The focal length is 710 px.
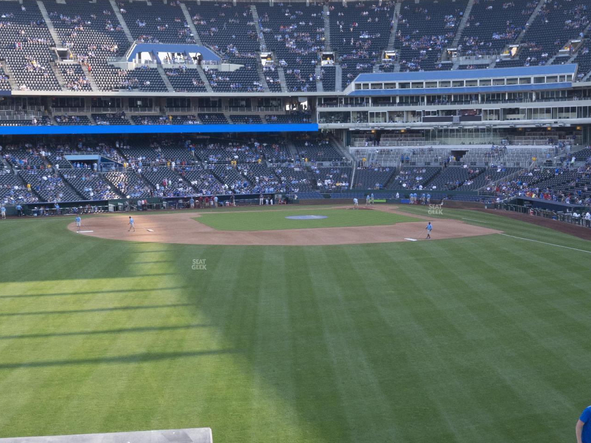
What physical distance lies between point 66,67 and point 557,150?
50.3 m

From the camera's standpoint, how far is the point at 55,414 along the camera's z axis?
15.4 m

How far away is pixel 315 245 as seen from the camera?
3973 cm

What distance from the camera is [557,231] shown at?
45301 mm

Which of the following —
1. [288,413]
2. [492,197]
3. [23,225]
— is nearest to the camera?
[288,413]

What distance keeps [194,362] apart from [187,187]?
51268 mm

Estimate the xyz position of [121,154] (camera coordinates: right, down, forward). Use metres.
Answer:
(-17.89, -6.90, 73.41)

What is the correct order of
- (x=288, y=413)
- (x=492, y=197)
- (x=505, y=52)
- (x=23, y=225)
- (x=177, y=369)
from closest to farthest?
1. (x=288, y=413)
2. (x=177, y=369)
3. (x=23, y=225)
4. (x=492, y=197)
5. (x=505, y=52)

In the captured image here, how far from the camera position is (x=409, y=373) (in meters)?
18.1

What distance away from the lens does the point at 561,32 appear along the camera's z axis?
76.7 metres

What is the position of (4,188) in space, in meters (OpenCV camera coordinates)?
(-25.53, -2.89, 62.69)

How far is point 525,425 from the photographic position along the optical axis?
1470cm

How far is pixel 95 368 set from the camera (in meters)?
18.6

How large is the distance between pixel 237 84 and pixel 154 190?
1790cm

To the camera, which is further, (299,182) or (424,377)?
(299,182)

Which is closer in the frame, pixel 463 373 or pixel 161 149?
pixel 463 373

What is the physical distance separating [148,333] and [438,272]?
1427 cm

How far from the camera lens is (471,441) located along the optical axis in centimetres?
1399

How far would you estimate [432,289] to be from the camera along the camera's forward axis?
27731 mm

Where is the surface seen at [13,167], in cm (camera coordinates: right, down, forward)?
(-2646, -510, 6709)

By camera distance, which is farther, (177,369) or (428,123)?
(428,123)

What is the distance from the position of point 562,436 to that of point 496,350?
5.70 meters

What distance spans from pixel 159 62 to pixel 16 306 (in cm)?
5690
